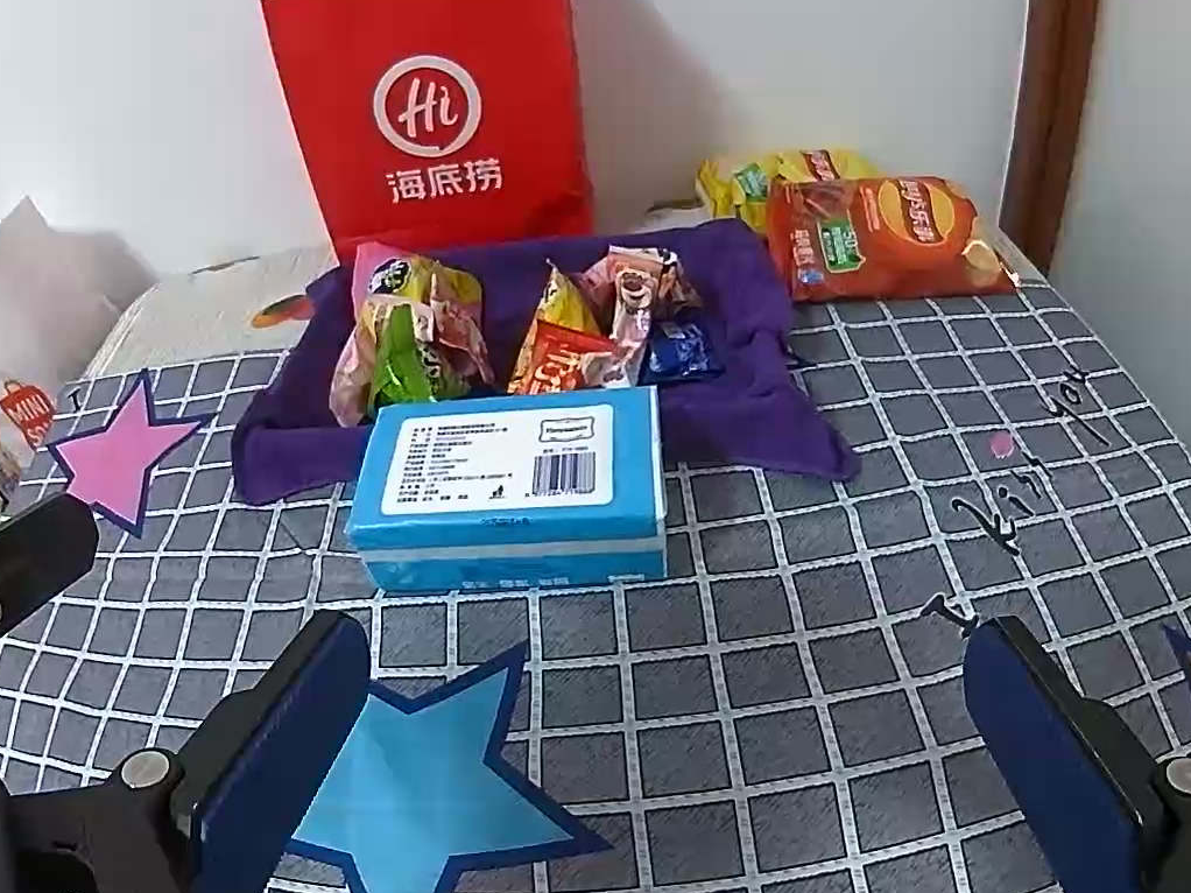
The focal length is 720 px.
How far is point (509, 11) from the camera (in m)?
0.44
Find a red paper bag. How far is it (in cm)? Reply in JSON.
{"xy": [423, 65], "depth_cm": 45.8}
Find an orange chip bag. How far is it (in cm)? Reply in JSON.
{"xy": [851, 239], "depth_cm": 51.3}
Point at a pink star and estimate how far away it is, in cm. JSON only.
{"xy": [113, 459], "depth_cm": 43.4}
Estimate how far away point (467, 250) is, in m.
0.55
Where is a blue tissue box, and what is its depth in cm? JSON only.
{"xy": [508, 492], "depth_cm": 33.0}
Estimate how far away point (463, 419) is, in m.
0.37
